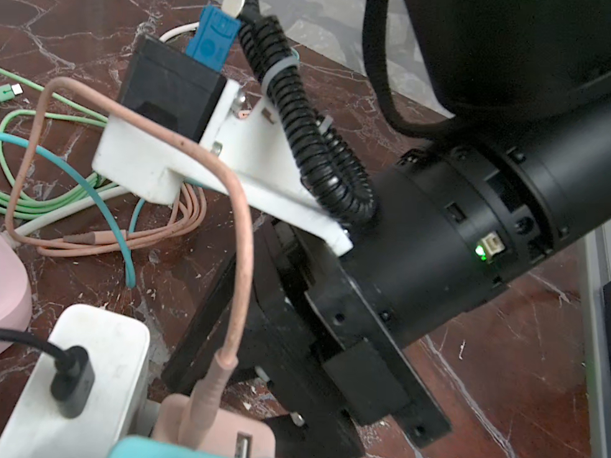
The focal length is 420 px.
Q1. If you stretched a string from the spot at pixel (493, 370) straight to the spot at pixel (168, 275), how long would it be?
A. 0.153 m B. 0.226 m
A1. B

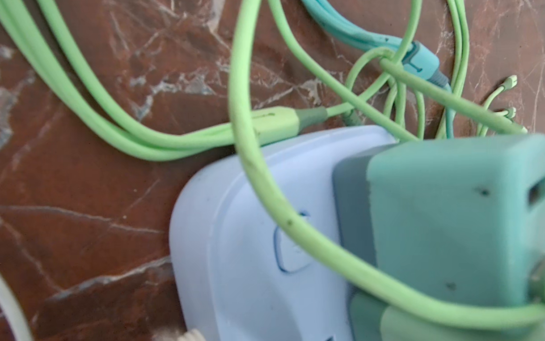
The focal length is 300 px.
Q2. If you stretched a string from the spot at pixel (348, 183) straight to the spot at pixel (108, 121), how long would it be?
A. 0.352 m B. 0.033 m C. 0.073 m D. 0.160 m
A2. C

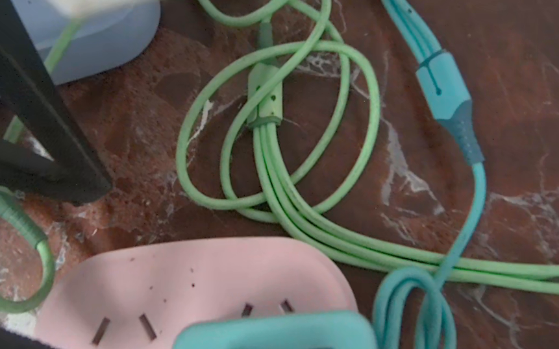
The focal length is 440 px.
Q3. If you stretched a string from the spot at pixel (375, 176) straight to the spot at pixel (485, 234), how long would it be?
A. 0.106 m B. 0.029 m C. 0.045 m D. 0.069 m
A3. C

